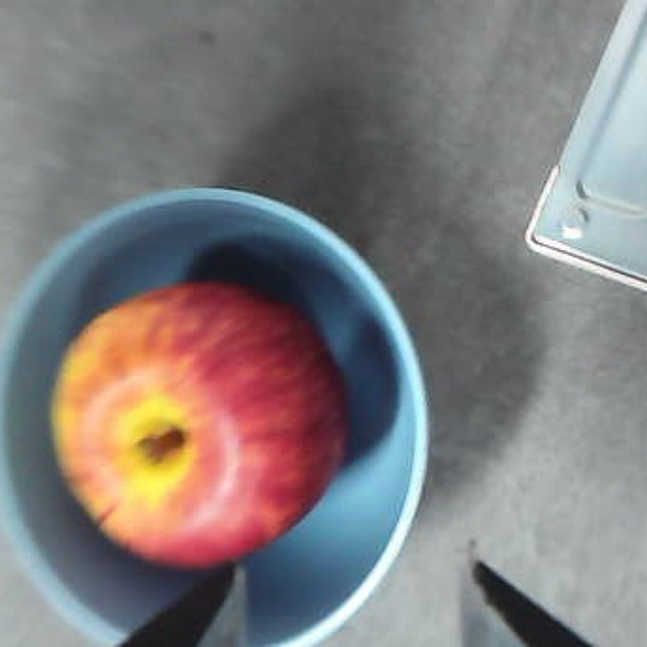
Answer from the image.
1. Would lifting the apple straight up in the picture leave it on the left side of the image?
yes
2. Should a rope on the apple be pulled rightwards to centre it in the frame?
yes
